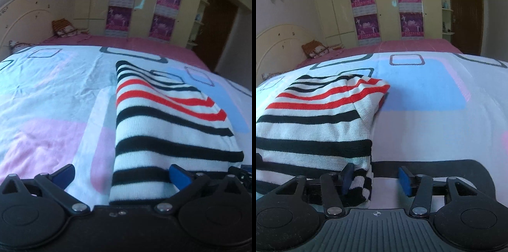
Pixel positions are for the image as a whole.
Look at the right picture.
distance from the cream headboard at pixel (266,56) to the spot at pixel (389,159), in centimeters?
145.9 cm
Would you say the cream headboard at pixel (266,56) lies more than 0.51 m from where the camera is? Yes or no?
yes
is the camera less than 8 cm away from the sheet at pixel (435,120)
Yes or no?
no
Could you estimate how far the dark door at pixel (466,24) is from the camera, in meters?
2.083 m
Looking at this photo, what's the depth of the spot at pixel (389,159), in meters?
0.164 m
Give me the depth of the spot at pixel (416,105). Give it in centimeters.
23.2 cm
